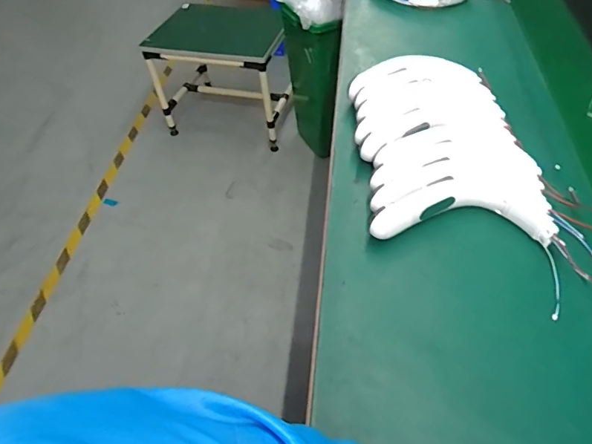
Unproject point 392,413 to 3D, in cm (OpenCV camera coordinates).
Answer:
(10.8, 21.3, 48.1)

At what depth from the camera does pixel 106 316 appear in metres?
1.401

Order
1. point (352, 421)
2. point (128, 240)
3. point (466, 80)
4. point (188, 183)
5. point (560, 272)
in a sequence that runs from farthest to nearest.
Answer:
point (188, 183) > point (128, 240) > point (466, 80) > point (560, 272) > point (352, 421)

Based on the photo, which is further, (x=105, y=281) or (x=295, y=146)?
(x=295, y=146)

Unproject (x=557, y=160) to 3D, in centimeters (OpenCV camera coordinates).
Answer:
(40.6, -9.5, 65.2)

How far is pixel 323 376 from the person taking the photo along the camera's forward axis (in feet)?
1.663

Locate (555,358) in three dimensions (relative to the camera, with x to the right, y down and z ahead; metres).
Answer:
(0.294, 0.155, 0.476)

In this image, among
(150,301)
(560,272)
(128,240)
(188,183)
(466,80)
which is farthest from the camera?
(188,183)

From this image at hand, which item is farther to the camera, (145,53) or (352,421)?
(145,53)

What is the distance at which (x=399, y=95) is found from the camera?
0.717 m

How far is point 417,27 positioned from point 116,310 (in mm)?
1193

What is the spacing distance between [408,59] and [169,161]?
128.5cm

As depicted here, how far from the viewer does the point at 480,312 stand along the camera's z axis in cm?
52.0

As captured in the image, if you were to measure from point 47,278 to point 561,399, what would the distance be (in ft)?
5.138

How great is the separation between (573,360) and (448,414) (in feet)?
0.502

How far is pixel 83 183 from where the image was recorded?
1.821 m

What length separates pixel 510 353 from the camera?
0.490 meters

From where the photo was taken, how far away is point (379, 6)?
1.050m

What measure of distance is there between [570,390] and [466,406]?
0.112 meters

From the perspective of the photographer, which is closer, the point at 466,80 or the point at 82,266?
the point at 466,80

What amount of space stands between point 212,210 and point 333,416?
1.281m

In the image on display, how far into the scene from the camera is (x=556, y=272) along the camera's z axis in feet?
1.738

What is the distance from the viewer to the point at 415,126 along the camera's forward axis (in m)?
0.677
